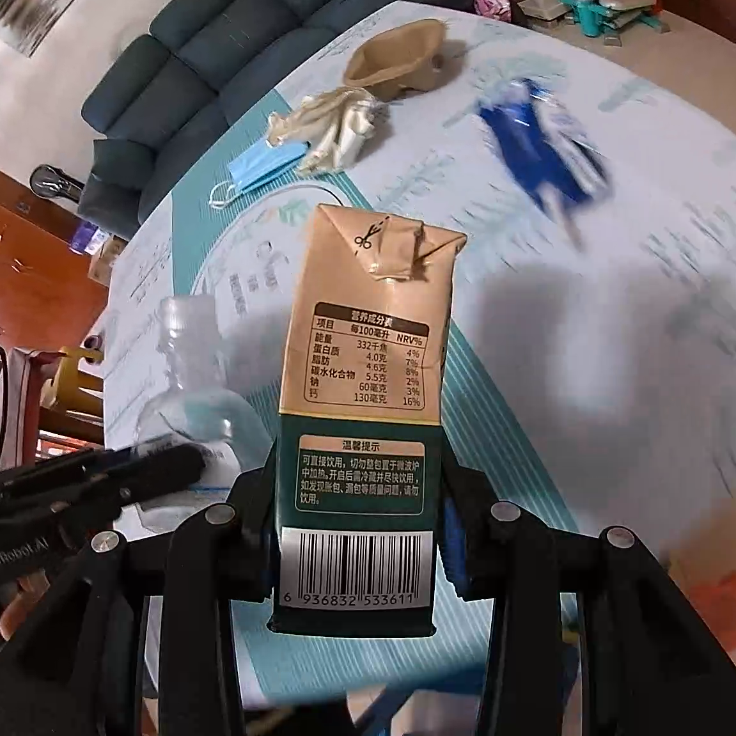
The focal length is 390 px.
(1) Can you see whether the carton near (x=358, y=477) or the brown pulp cup carrier is farther from the camera?
Solution: Out of the carton near (x=358, y=477) and the brown pulp cup carrier, the one further from the camera is the brown pulp cup carrier.
(2) For a two-finger grasp, how wide is the carton near (x=358, y=477)? Round it.
Solution: To grasp the carton near (x=358, y=477), the gripper must open about 4 cm.
